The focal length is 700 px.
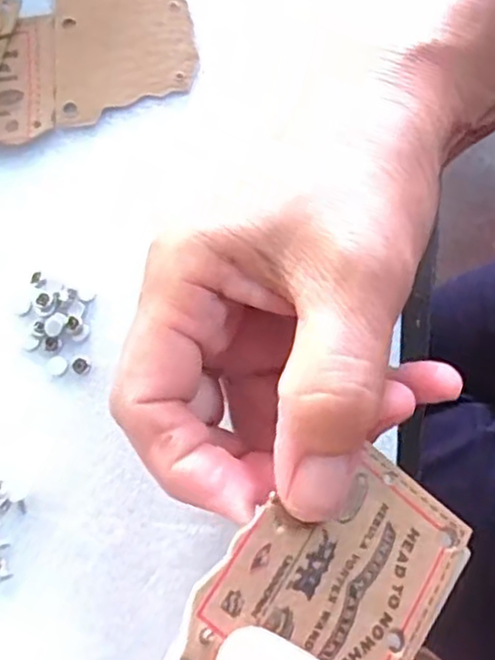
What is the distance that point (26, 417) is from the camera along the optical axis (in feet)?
0.846

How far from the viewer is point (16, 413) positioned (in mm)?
258

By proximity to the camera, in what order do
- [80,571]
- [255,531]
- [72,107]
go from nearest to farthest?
[255,531], [80,571], [72,107]

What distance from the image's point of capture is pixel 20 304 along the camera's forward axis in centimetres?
26.2

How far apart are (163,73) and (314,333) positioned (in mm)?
154

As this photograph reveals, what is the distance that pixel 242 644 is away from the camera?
15.8cm

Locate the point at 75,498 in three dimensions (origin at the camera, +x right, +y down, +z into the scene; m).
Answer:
(-0.060, 0.059, 0.250)

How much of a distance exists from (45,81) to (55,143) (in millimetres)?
26

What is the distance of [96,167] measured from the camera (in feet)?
0.877

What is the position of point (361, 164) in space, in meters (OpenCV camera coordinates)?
(0.029, -0.042, 0.175)

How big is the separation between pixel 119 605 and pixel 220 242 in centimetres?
13.9

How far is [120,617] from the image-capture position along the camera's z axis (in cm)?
24.3

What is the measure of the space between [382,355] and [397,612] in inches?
2.65

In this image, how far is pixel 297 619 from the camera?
6.60 inches

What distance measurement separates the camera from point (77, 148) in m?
0.270

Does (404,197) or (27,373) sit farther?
(27,373)

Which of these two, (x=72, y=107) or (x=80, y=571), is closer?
(x=80, y=571)

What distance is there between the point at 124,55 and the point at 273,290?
144 millimetres

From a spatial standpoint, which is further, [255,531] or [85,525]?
[85,525]

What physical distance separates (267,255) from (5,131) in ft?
0.498

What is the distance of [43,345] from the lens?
0.258m

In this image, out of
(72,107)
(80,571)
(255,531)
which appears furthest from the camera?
(72,107)

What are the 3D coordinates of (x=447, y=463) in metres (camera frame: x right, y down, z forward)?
(0.111, 0.074, 0.390)
